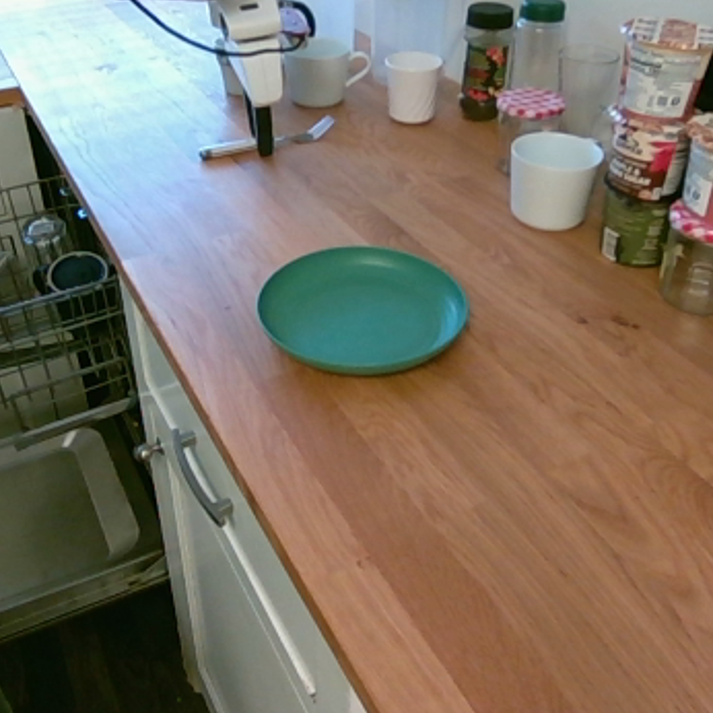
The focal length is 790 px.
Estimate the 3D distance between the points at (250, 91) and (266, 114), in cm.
8.2
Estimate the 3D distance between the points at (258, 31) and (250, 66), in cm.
4.0
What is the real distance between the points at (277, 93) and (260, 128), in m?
0.092
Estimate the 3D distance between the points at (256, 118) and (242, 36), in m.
0.129
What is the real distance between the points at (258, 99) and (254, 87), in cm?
1.6
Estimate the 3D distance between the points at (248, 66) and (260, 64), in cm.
1.5
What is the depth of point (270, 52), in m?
0.918
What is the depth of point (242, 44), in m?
0.916
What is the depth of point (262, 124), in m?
1.020
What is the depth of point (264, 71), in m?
0.923
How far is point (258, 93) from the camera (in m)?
0.934
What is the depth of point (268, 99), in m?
0.941
